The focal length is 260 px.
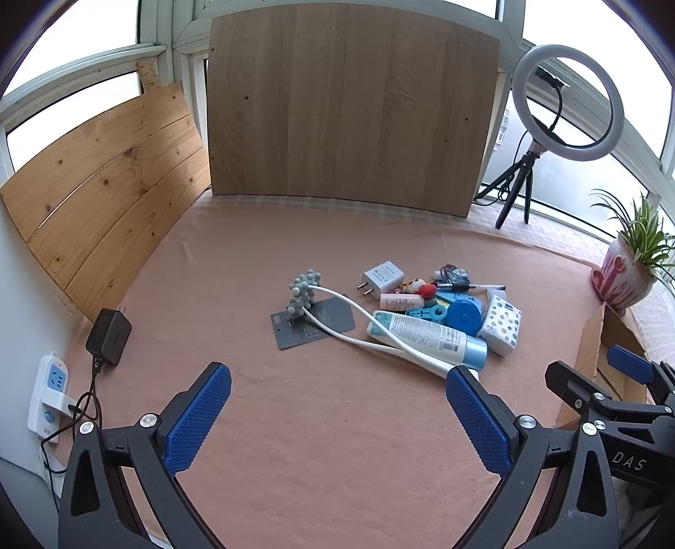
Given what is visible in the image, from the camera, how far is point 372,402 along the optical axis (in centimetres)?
24.7

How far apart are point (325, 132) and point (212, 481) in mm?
536

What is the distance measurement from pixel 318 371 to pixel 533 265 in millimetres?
457

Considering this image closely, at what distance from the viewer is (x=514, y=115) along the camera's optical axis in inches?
16.14

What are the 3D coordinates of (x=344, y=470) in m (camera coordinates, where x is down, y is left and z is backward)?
(0.170, -0.005, -0.199)

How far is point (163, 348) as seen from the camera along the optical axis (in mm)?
262

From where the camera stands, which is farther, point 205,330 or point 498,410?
point 205,330

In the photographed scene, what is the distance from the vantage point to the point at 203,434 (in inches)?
3.01

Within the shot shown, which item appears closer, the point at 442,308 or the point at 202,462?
the point at 202,462

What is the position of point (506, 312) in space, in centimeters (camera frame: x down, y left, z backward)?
(3.4, -22.6, -29.7)

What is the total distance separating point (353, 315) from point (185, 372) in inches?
8.44

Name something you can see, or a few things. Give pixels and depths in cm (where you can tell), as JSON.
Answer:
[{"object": "white charger", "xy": [382, 277], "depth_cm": 33.1}, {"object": "grey knobbly holder", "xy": [304, 291], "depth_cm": 28.0}, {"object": "blue cap", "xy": [476, 353], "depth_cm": 25.7}, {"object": "power strip", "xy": [46, 392]}, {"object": "dark card", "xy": [308, 326], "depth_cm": 30.3}, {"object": "tissue pack", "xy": [501, 324], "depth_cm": 28.4}]

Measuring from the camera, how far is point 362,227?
43.5 centimetres

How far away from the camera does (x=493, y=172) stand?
1.780 ft

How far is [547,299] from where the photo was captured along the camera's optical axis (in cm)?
35.5

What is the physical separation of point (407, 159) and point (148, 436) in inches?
20.21

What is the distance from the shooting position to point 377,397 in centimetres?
25.0

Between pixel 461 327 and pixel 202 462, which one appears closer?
pixel 202 462
